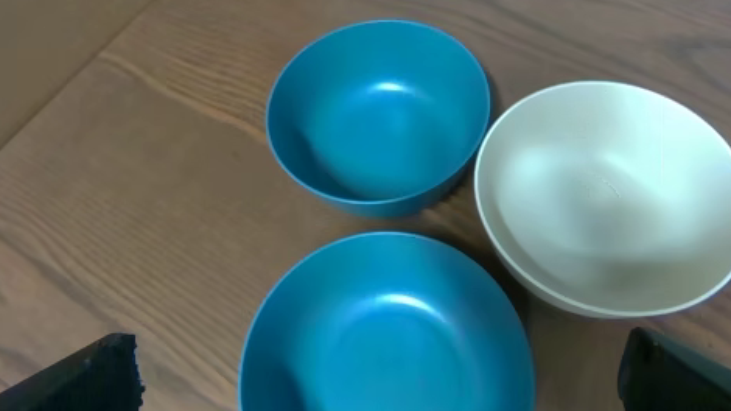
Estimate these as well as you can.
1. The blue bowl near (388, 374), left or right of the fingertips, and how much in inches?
0.5 right
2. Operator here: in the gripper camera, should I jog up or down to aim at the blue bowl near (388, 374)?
down
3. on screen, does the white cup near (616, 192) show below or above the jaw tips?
Above
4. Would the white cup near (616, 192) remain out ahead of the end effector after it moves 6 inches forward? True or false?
True
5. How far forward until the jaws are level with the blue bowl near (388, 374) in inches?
6.9
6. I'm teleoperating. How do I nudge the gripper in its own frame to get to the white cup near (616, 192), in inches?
7.5 right, 4.2 down, 10.7 forward
